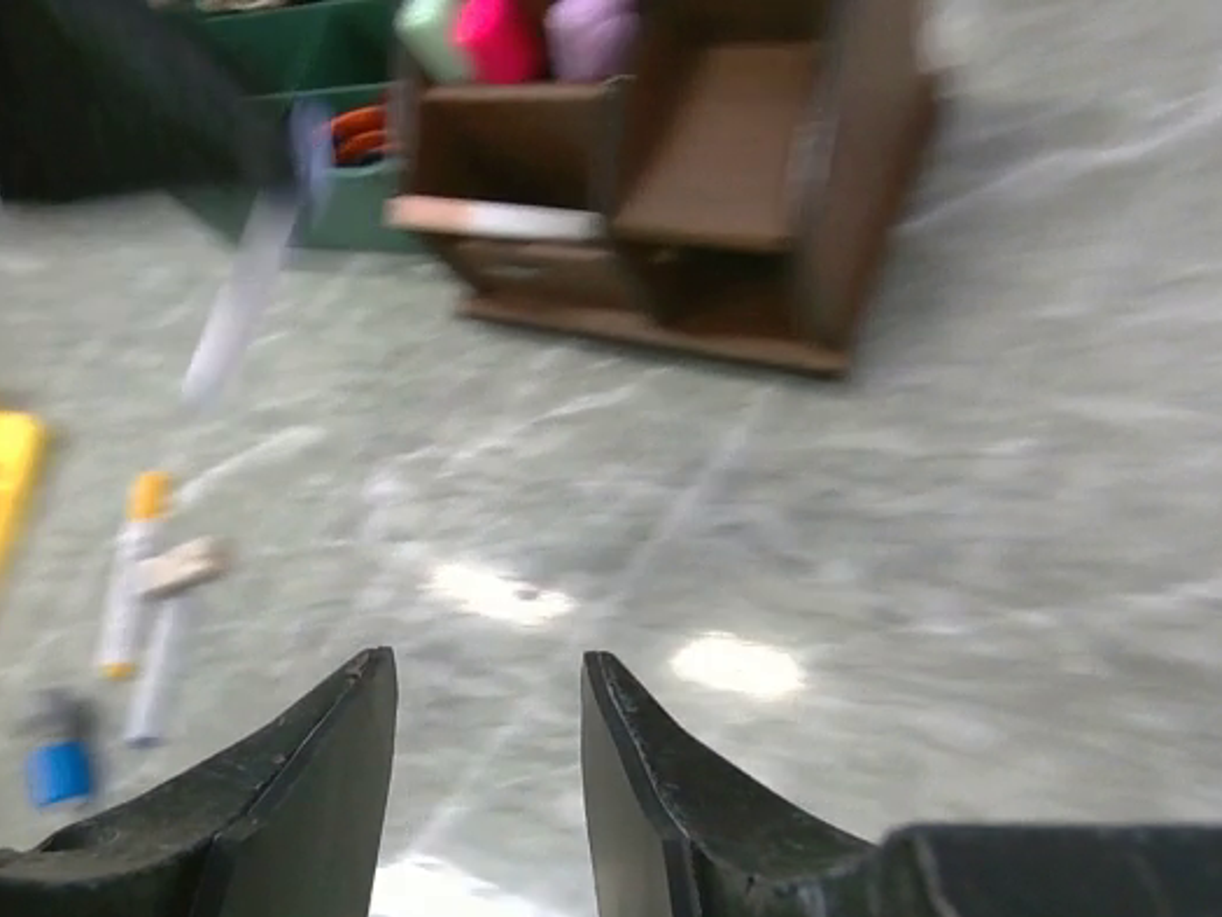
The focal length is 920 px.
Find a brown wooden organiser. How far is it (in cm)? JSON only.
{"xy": [745, 169], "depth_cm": 32.6}
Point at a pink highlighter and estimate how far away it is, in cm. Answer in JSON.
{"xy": [502, 45], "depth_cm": 37.2}
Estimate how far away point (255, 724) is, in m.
0.47
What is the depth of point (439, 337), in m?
0.48
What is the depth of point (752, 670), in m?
0.36
